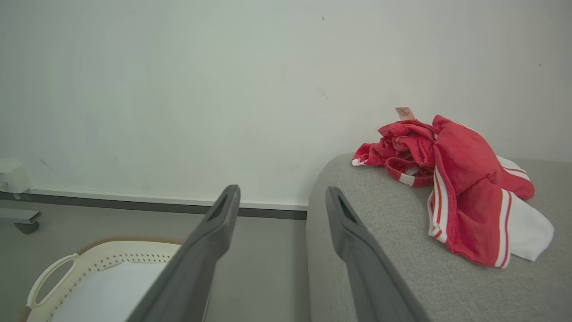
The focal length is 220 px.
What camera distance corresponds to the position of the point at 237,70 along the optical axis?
0.54m

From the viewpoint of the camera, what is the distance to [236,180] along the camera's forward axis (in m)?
0.71

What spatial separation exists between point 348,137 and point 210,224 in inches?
23.28

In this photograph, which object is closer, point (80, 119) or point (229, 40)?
point (229, 40)

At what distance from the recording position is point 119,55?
52.5 cm

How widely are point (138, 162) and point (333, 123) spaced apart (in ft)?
2.02

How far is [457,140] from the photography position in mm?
280

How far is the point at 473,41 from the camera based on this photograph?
477 mm

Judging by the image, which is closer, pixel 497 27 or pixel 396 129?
pixel 396 129

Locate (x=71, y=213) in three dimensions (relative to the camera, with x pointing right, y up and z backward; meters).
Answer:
(-0.763, -0.127, -0.746)

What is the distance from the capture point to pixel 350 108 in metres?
0.58

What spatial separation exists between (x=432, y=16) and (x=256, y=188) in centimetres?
63.7

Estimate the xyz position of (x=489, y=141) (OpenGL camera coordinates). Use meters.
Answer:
(0.597, 0.107, -0.604)

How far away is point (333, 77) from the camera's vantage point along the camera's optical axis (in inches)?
21.11

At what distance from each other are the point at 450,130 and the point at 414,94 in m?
0.32

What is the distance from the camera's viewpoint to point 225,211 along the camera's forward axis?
92 mm

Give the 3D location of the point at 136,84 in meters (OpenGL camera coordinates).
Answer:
(-0.390, 0.247, -0.561)

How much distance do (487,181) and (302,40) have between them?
1.497ft

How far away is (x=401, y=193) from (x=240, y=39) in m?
0.48

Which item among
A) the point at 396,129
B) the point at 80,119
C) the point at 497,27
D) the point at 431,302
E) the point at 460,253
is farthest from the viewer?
the point at 80,119

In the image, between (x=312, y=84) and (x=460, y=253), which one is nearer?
(x=460, y=253)

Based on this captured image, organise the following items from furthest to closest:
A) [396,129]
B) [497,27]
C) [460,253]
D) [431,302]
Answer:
[497,27] → [396,129] → [460,253] → [431,302]

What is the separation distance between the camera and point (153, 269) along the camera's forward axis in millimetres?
500
